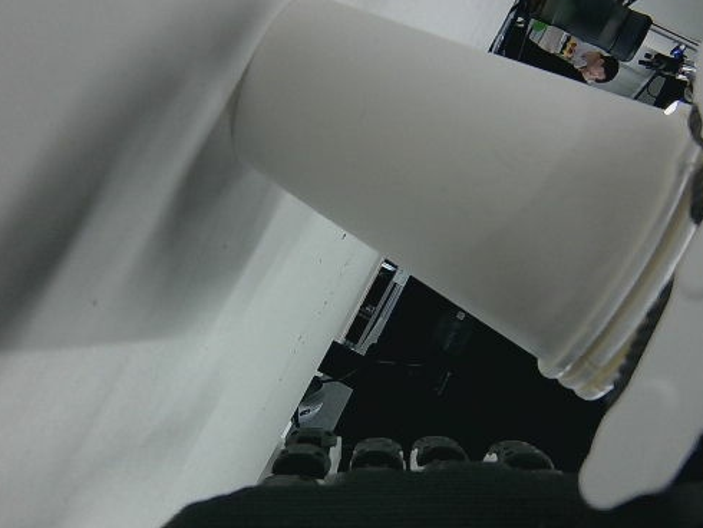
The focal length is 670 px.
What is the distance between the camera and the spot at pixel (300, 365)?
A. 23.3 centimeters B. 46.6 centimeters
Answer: B
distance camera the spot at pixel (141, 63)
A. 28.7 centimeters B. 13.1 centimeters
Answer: B
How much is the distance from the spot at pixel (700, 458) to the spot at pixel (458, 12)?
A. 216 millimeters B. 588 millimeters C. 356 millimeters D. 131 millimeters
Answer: C
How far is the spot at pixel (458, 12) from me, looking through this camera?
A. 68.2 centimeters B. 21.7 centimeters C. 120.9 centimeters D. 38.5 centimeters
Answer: D
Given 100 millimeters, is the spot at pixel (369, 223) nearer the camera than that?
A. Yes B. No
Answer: B
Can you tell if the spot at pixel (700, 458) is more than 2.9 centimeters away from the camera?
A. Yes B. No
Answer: A
